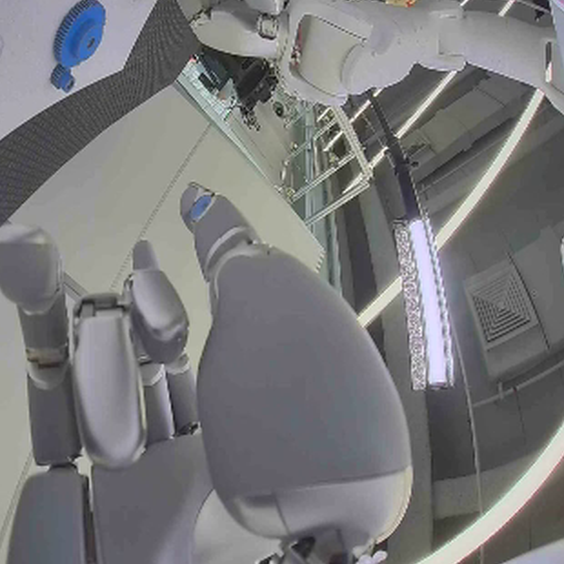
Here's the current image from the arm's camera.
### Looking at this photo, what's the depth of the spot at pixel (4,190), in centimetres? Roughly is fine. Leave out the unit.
15

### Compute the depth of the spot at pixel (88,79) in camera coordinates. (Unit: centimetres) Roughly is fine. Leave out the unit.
20

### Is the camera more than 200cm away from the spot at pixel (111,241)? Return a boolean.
False

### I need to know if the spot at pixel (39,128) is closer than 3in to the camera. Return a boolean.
False

